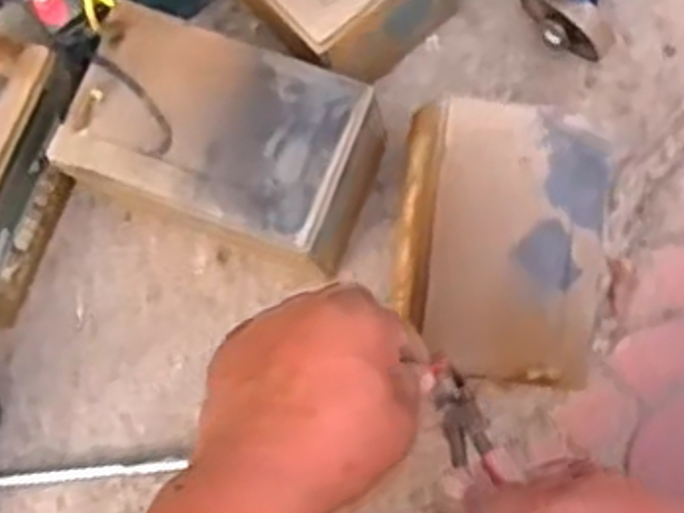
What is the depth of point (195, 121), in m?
0.61
